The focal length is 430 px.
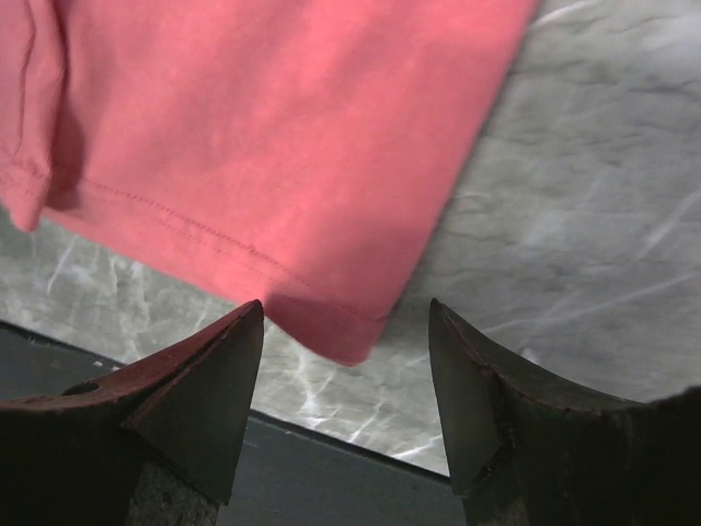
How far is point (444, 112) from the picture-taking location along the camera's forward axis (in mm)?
115

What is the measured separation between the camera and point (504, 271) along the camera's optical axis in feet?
0.446

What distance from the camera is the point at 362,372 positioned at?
172 millimetres

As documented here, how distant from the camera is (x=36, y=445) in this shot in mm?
49

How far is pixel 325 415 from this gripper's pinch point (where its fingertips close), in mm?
65

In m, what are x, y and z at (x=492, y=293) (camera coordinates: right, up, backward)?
(0.043, -0.011, -0.141)

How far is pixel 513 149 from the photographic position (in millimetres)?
119

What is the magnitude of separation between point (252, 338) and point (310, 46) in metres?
0.087

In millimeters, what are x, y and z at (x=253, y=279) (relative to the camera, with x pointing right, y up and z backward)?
(-38, -7, -154)

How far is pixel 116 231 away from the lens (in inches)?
6.39

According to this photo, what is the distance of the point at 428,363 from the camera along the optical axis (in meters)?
0.161

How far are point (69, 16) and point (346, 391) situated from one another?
16.2 centimetres

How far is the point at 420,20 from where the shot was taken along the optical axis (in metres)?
0.107

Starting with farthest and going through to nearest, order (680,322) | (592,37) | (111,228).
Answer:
(111,228) > (680,322) > (592,37)

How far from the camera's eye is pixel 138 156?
0.473 ft

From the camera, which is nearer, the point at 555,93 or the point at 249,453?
the point at 555,93

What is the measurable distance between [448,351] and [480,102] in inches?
2.59

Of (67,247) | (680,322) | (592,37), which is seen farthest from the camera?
(67,247)

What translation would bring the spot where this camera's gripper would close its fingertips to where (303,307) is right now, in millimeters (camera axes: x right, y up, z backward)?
(-14, 2, -4)

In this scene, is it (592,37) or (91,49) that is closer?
(592,37)

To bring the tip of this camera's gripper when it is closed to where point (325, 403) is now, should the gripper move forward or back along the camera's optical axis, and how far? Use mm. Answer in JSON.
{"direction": "forward", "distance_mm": 37}

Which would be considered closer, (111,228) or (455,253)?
(455,253)

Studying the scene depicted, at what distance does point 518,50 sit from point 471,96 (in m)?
0.016

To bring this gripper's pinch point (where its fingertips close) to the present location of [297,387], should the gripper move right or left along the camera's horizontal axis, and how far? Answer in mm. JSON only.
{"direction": "left", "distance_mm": 22}

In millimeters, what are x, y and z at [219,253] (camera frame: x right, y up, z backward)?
(-50, 3, -153)

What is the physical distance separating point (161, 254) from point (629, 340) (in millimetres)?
164

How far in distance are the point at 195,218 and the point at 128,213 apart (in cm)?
2.6
